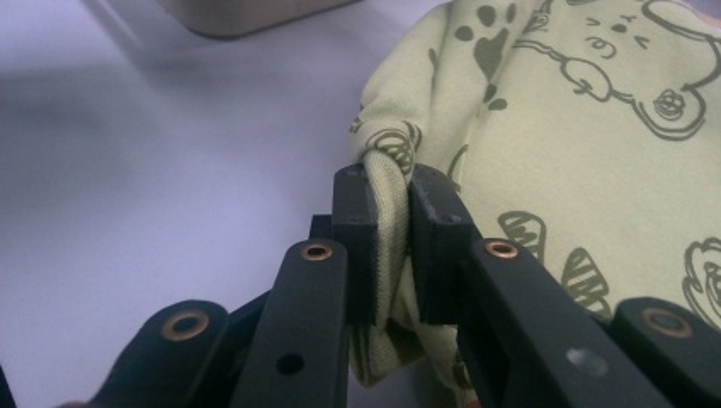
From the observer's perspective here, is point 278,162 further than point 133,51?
No

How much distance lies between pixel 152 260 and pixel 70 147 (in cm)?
7.3

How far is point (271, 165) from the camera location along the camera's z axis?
0.163 m

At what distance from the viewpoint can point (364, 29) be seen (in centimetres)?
24.2

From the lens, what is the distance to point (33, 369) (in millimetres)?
107

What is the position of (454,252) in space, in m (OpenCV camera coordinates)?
(0.020, 0.010, 0.079)

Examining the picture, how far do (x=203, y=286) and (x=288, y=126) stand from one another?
0.086 meters

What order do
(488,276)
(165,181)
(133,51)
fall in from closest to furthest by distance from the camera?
(488,276)
(165,181)
(133,51)

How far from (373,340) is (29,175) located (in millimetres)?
154

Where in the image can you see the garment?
(577,160)

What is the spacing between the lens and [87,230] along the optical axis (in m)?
0.136

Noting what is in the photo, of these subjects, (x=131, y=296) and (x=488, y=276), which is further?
(x=131, y=296)

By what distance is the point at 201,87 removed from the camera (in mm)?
190

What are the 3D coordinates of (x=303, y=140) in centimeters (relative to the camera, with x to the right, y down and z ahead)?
(-2.7, -3.0, 17.5)

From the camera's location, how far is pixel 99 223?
0.138 meters

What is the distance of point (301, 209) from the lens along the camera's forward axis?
149mm

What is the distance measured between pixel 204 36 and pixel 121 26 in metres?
0.048

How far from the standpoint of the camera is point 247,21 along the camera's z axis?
0.214 m
